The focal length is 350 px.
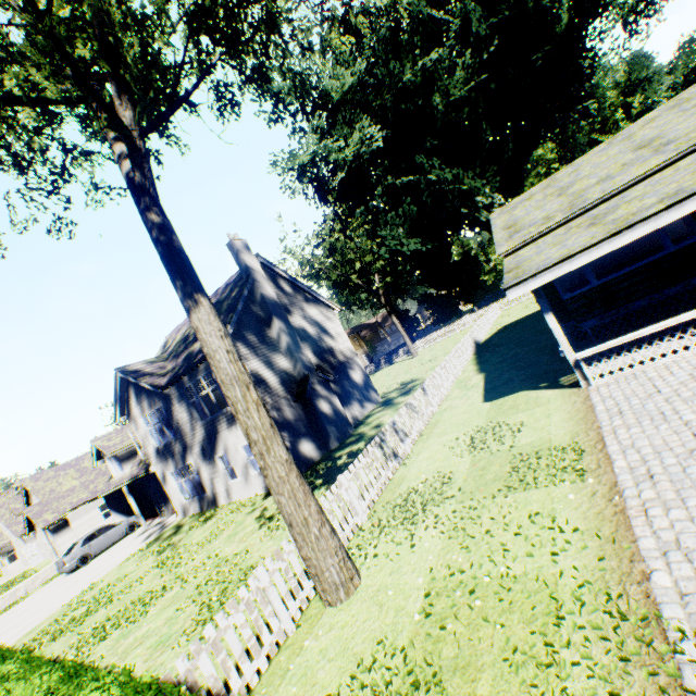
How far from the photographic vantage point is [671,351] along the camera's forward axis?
8977 mm

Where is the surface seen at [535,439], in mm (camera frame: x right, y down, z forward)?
(4464, 2187, 8281)

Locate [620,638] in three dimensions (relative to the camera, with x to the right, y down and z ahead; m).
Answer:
(2.81, 3.00, 3.59)

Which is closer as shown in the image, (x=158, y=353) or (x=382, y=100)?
(x=158, y=353)

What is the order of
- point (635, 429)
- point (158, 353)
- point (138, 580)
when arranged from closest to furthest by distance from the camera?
point (635, 429) < point (138, 580) < point (158, 353)

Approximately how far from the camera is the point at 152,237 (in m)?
6.93

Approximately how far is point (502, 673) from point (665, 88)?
76797 millimetres

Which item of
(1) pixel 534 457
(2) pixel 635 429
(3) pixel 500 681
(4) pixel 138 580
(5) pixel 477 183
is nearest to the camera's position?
(3) pixel 500 681

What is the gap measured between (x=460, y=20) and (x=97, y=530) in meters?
48.1

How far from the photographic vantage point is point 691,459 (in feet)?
17.5

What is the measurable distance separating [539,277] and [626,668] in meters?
7.85

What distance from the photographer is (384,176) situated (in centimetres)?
3488

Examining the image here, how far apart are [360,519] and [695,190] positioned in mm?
10331

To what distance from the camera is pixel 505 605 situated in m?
4.61

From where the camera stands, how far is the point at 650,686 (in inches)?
123

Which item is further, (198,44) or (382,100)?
(382,100)

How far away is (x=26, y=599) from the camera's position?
21250 millimetres

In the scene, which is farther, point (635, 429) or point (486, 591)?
point (635, 429)

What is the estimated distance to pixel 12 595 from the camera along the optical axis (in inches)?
884

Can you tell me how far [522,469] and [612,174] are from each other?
10921 millimetres

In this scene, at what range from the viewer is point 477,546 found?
19.4 feet

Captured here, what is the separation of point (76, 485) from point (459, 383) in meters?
36.2

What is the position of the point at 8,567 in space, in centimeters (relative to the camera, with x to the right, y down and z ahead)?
(-3891, 2509, 3984)
